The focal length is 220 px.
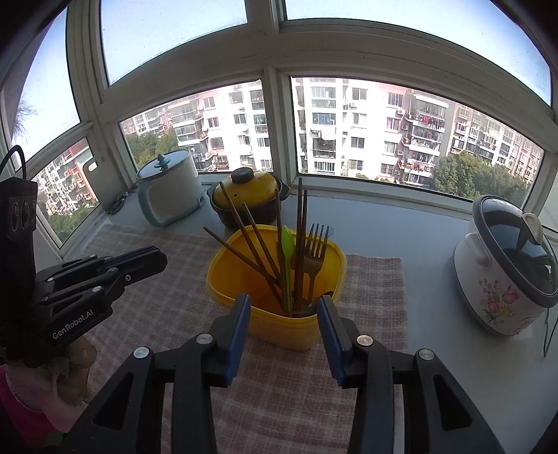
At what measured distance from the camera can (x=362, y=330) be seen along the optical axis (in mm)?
295

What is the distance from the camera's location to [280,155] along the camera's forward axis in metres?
0.515

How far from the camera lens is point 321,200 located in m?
0.542

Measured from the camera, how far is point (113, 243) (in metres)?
0.511

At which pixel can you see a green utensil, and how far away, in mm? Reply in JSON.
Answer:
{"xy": [287, 251], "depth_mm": 253}

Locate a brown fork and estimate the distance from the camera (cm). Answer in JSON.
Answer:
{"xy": [316, 244], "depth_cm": 25.0}

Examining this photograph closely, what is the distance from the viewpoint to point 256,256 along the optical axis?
0.279m

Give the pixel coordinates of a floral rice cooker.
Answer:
(502, 265)

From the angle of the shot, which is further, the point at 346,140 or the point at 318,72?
the point at 346,140

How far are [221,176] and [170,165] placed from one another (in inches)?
7.95

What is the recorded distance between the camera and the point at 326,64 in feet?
1.042

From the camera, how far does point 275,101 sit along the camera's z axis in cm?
41.8

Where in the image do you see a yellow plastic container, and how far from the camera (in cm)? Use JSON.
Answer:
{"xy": [223, 279], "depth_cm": 25.5}

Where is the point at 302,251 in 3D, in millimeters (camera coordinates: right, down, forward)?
(25, 9, 243)

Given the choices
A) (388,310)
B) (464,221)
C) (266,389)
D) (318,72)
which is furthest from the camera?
(464,221)

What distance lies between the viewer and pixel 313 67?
339 millimetres

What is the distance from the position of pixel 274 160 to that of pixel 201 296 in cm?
38.2

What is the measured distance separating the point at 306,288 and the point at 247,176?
0.275 meters

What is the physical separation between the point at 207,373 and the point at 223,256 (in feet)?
0.646

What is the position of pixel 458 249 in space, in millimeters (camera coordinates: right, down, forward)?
(350, 13, 317)
